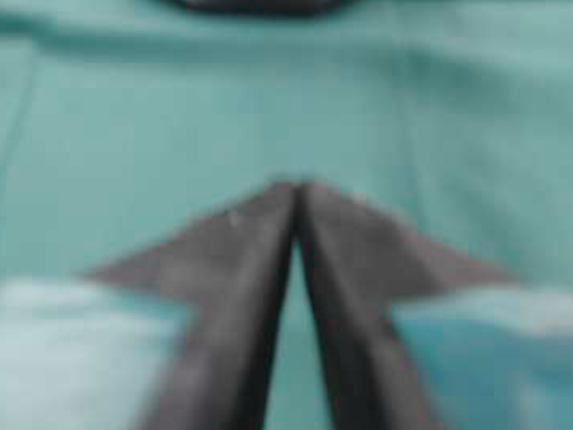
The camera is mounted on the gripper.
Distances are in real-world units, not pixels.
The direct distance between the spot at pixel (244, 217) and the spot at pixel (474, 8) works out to 24.9 inches.
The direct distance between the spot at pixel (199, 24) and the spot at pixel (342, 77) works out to 4.2 inches.
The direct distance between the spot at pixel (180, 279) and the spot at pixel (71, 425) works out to 1.3 inches.
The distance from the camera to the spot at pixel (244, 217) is 4.9 inches.
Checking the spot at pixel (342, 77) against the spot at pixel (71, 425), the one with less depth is the spot at pixel (71, 425).
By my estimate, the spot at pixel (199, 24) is 26.6 inches from the camera.
